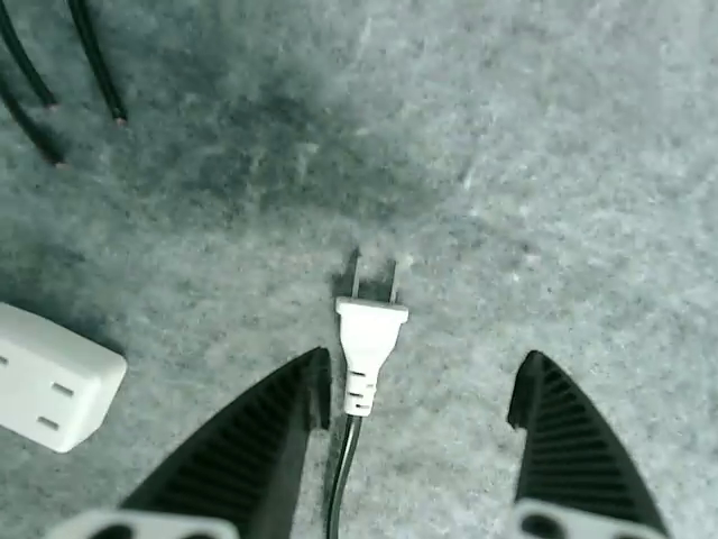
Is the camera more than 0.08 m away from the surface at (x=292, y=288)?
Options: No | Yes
Yes
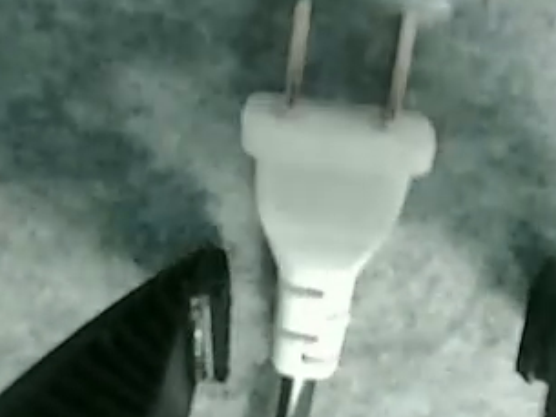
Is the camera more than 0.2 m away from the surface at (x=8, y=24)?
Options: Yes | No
No
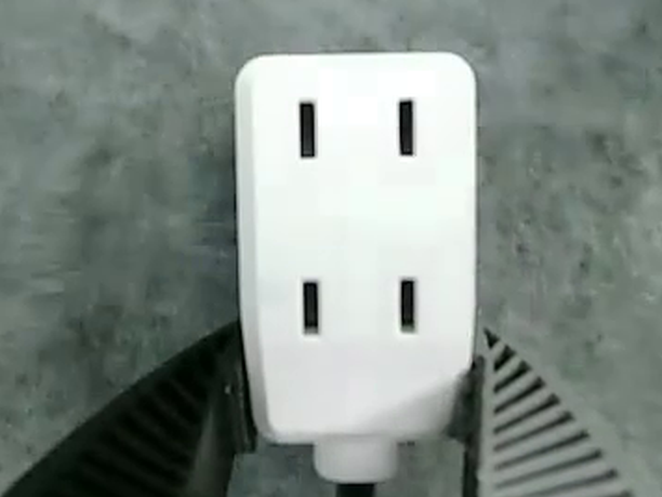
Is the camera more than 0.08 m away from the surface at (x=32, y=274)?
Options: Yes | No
Yes
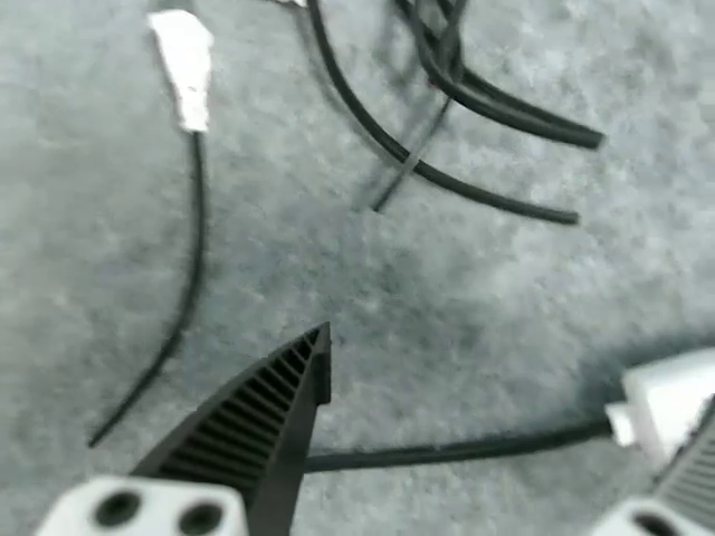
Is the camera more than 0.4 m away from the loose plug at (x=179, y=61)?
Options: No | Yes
No
